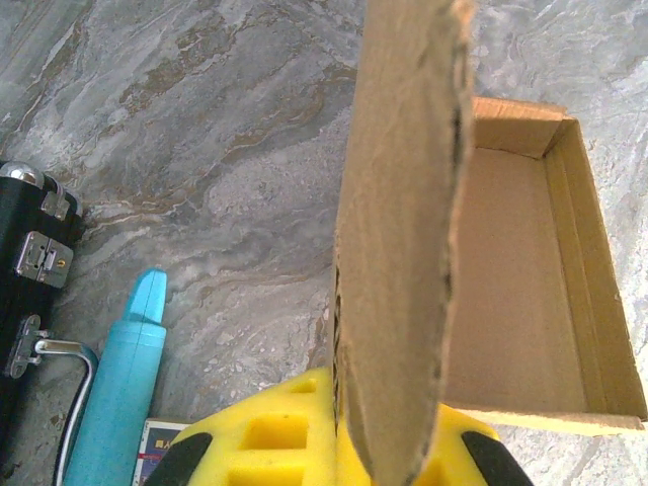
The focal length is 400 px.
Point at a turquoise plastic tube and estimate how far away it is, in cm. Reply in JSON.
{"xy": [104, 453], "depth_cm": 20.9}
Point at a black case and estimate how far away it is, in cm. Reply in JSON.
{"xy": [42, 228], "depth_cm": 23.7}
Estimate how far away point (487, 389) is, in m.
0.222
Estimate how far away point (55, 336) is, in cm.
25.8
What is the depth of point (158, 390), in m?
0.248
